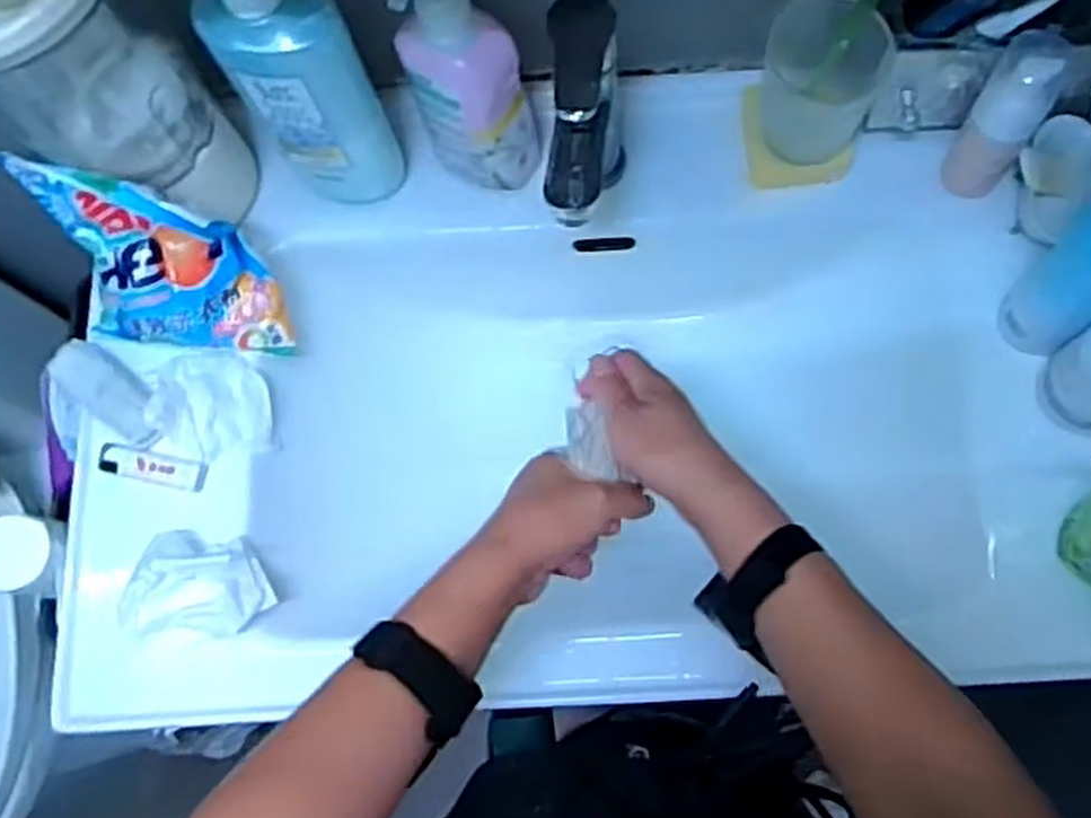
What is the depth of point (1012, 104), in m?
0.626
